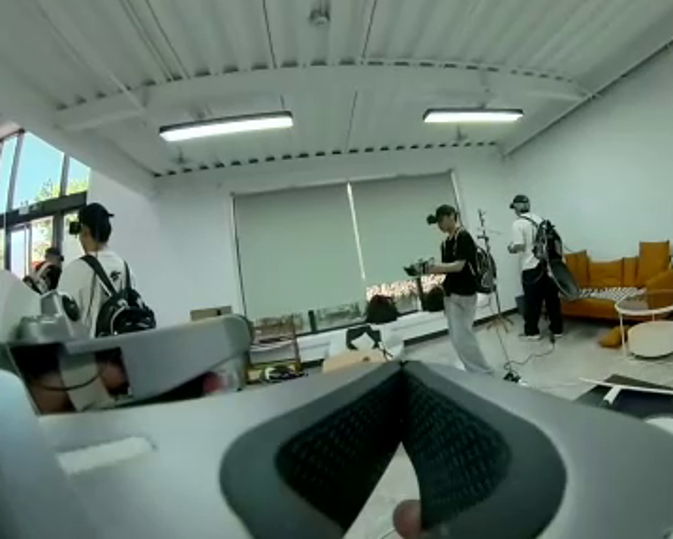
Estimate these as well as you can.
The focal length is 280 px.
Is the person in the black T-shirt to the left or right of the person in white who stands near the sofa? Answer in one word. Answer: Left
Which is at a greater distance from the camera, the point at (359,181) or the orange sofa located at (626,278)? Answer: the point at (359,181)
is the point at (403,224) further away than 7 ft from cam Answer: yep
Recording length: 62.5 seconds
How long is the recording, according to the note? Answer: 62.5 seconds
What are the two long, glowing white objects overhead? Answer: Ceiling lights
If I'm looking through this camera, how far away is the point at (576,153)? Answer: 7.9 ft
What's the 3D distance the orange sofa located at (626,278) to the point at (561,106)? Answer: 7.2 ft
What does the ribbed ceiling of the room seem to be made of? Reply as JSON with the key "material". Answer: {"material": "metal"}
